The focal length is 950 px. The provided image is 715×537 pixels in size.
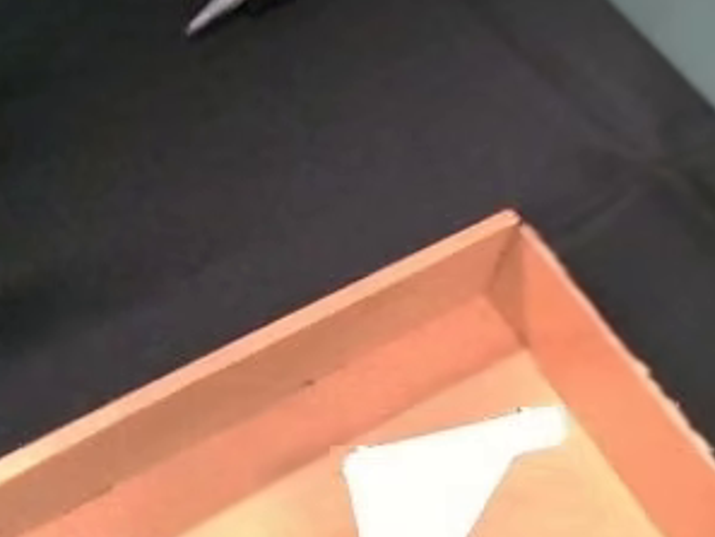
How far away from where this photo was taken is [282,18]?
35.0 centimetres

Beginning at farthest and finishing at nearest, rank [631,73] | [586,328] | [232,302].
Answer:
[631,73], [232,302], [586,328]

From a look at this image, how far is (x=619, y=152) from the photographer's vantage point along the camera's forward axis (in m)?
0.341

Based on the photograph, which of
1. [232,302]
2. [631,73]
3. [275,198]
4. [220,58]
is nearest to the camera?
[232,302]

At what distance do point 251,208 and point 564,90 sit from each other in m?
0.128

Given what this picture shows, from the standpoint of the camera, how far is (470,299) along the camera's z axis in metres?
0.302

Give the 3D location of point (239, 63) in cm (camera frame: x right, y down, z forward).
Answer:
(-4.2, -7.3, 33.7)

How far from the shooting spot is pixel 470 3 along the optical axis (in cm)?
36.8

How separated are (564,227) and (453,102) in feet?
0.201

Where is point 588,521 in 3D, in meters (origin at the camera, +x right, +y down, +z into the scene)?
(0.066, 0.072, 0.274)

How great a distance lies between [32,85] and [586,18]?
21.1 cm

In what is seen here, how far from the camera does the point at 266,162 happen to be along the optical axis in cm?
31.9

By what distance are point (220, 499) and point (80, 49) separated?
0.168m

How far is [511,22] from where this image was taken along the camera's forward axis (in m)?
0.366

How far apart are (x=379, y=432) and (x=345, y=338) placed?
0.030m

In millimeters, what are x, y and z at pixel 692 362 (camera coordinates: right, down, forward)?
(106, 30, 305)

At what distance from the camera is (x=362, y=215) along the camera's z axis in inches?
12.38

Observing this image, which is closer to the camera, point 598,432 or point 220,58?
point 598,432

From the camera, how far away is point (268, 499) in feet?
0.860

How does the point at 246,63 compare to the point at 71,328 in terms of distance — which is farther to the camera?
the point at 246,63

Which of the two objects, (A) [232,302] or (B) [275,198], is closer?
(A) [232,302]

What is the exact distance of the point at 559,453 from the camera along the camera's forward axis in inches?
11.11

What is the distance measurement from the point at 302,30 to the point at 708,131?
154mm
